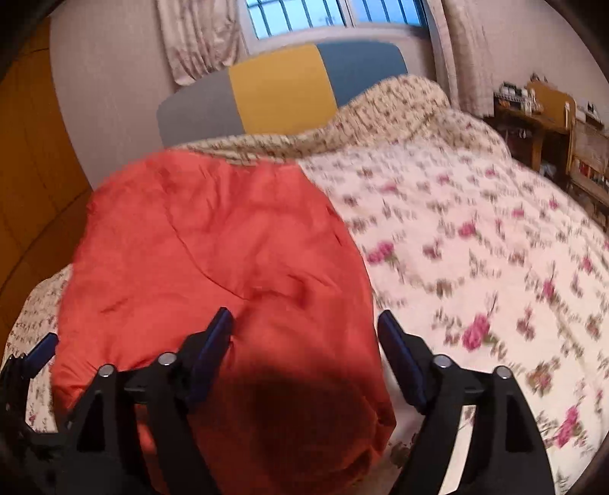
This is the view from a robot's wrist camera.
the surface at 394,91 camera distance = 29in
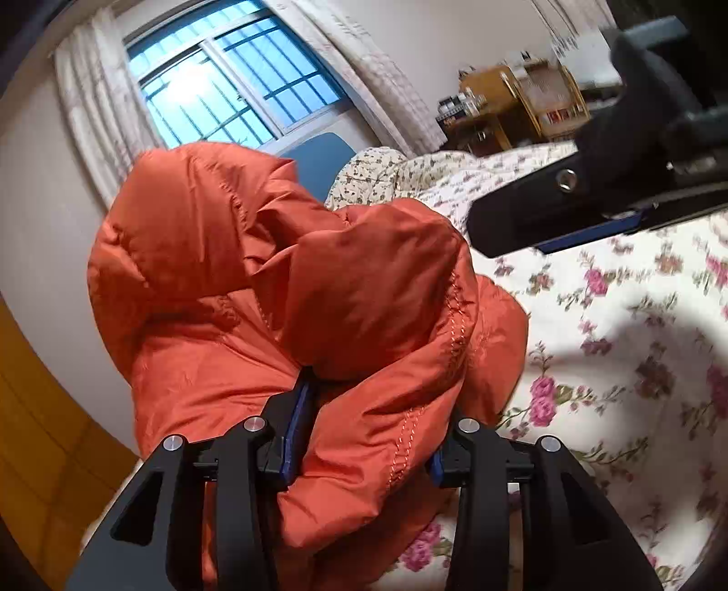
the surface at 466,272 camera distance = 4in
